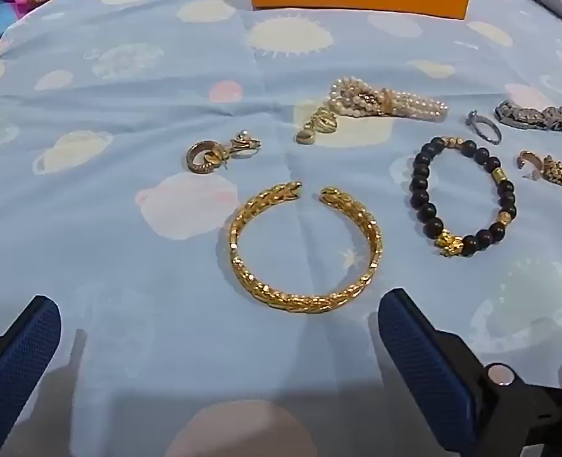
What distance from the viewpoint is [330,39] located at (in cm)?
25.7

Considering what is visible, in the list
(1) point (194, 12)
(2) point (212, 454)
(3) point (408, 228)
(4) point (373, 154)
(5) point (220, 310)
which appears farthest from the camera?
(1) point (194, 12)

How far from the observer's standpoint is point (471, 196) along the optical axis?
17.1cm

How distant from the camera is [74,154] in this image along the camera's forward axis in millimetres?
182

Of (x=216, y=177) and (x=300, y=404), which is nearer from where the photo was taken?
(x=300, y=404)

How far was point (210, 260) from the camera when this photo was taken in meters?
0.15

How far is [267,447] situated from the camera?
4.31 inches

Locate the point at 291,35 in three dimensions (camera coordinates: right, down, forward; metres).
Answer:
(0.011, -0.138, 0.259)

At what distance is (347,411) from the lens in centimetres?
11.7

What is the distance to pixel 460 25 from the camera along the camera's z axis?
0.29m

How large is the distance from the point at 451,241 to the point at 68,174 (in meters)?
0.18

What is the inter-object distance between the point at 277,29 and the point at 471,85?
0.483 ft

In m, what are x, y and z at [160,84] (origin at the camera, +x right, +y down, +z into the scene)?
(-0.073, -0.088, 0.218)

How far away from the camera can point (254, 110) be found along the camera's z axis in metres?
0.20

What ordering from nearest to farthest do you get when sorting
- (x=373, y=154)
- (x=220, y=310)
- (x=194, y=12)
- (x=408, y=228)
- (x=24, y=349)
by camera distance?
1. (x=24, y=349)
2. (x=220, y=310)
3. (x=408, y=228)
4. (x=373, y=154)
5. (x=194, y=12)

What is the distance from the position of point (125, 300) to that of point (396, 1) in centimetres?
31.7

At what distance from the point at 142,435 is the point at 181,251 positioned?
0.07 meters

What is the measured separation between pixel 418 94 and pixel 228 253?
15.1 cm

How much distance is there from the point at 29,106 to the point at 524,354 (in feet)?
0.99

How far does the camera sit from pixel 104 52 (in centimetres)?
24.4

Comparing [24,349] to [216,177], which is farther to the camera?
[216,177]

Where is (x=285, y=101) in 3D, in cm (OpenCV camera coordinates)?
(0.4, -7.0, 21.0)

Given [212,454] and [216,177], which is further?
[216,177]
